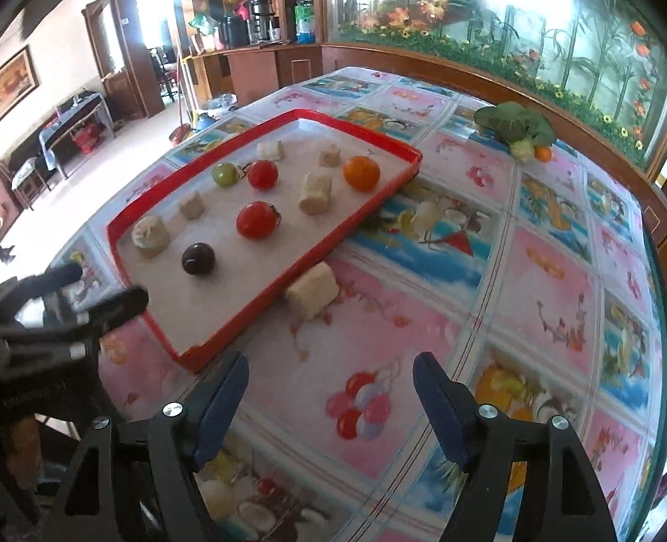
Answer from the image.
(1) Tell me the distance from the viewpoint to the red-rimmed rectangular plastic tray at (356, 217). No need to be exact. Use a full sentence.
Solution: The estimated depth of the red-rimmed rectangular plastic tray at (356, 217) from the camera is 21 centimeters.
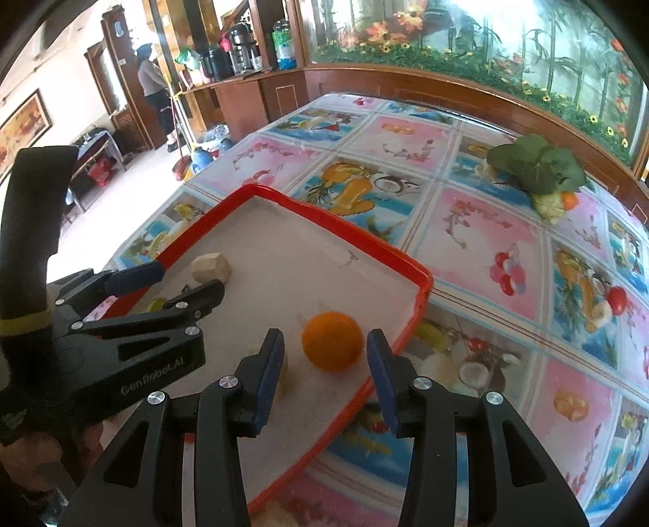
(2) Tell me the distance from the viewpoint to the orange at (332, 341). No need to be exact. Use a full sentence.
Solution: The estimated depth of the orange at (332, 341) from the camera is 14 centimeters.
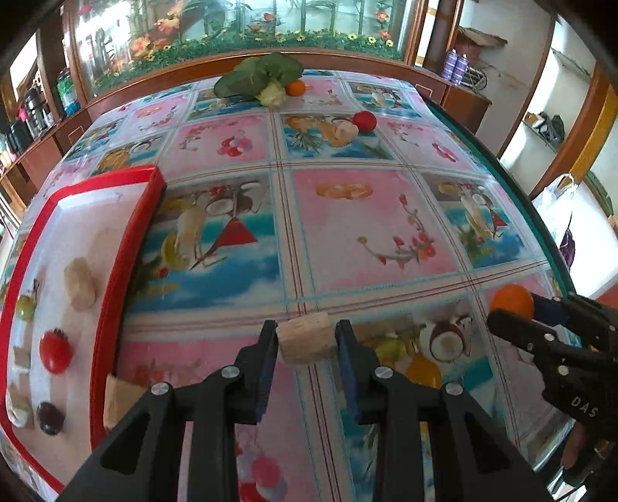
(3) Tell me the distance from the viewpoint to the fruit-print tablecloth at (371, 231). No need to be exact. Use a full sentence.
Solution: The estimated depth of the fruit-print tablecloth at (371, 231) from the camera is 18 centimeters.
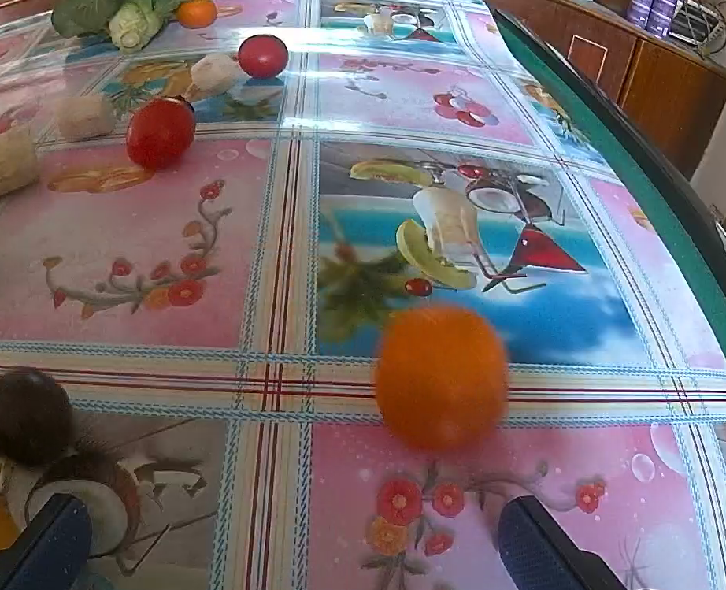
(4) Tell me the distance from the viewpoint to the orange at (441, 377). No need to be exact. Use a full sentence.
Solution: The estimated depth of the orange at (441, 377) from the camera is 11 centimeters.
